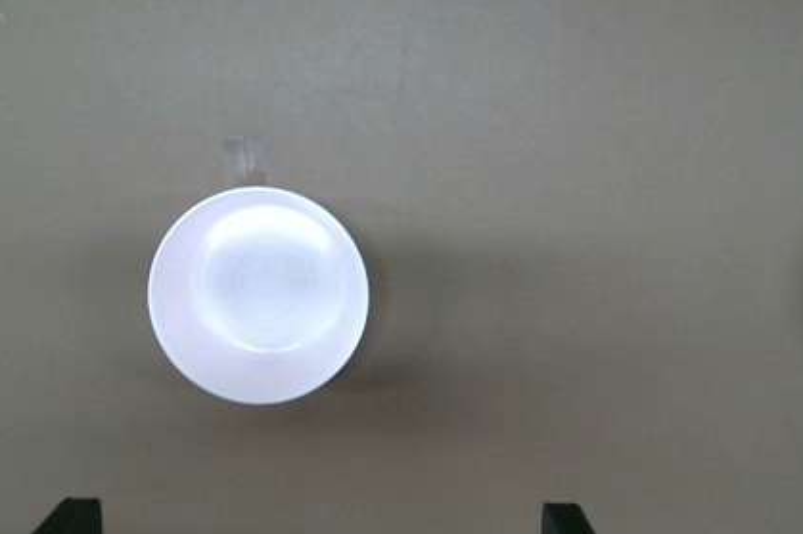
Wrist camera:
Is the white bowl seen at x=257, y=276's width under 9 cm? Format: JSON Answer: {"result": false}
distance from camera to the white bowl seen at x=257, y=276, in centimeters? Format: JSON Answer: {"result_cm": 44.3}
